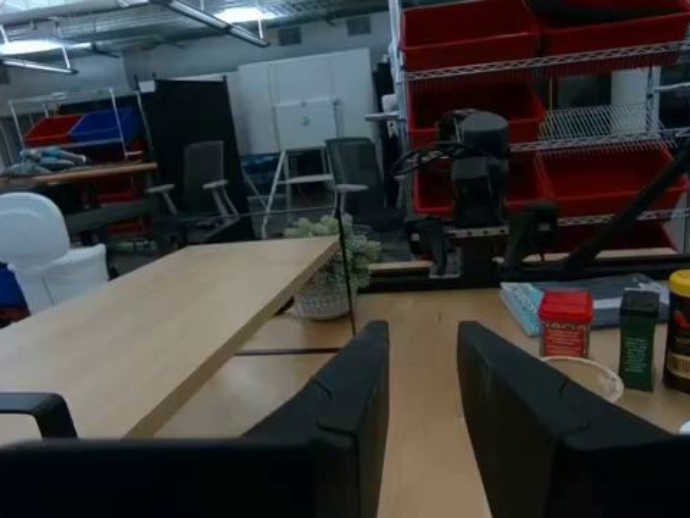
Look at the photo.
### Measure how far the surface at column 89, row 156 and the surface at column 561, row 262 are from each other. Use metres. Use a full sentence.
Taking depth into account, the surface at column 89, row 156 and the surface at column 561, row 262 are 4.13 m apart.

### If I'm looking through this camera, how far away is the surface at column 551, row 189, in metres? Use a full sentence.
The surface at column 551, row 189 is at a depth of 2.06 m.

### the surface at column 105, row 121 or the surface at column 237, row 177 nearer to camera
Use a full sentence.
Checking the surface at column 105, row 121 against the surface at column 237, row 177, the one with less depth is the surface at column 105, row 121.

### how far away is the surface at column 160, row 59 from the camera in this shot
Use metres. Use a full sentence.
The surface at column 160, row 59 appears at a camera distance of 4.66 m.

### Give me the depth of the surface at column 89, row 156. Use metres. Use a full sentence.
The distance from the camera to the surface at column 89, row 156 comes out to 3.96 m.

